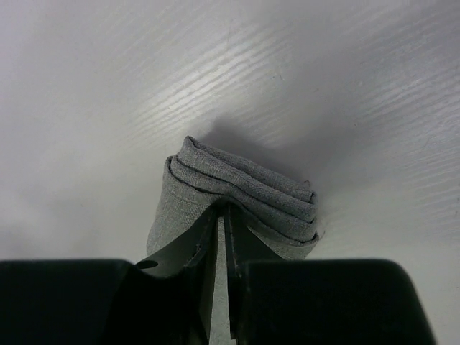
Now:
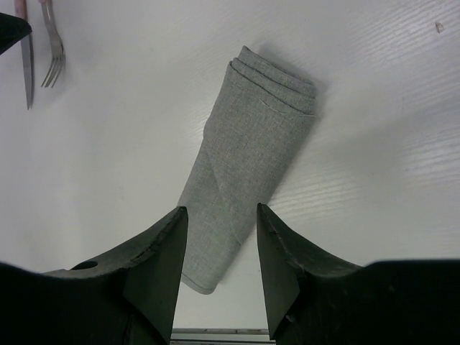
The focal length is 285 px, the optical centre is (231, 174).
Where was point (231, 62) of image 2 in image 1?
[168, 164]
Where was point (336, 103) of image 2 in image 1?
[349, 203]
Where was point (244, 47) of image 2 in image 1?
[187, 140]
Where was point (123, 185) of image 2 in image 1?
hidden
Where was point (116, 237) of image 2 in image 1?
hidden
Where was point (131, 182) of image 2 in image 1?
hidden
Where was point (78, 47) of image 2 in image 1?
out of view
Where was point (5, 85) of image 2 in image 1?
out of view
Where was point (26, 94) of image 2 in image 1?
out of view
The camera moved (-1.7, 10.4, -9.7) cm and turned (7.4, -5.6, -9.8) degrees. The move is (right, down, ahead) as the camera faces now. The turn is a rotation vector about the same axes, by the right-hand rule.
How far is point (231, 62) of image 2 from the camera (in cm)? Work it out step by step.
In image 1: (168, 164)
Lens distortion: small
Corrected for the turn = (168, 164) rotated by (-7.4, 5.6, 9.8) degrees = (196, 193)
Parallax in y = 193 − 62 = 131 px
Pixels from centre = 193 − 174 = 19 px
Depth = (focal length × move down − pixels from centre × move ahead) / parallax = (285 × 10.4 − 19 × (-9.7)) / 131 = (2964 − (-184.3)) / 131 = 3148.3 / 131 = 24.0 cm
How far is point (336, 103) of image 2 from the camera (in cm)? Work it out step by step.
In image 1: (349, 203)
Lens distortion: small
Corrected for the turn = (349, 203) rotated by (-7.4, 5.6, 9.8) degrees = (376, 267)
Parallax in y = 267 − 103 = 164 px
Pixels from centre = 267 − 174 = 93 px
Depth = (focal length × move down − pixels from centre × move ahead) / parallax = (285 × 10.4 − 93 × (-9.7)) / 164 = (2964 − (-902.1)) / 164 = 3866.1 / 164 = 23.6 cm
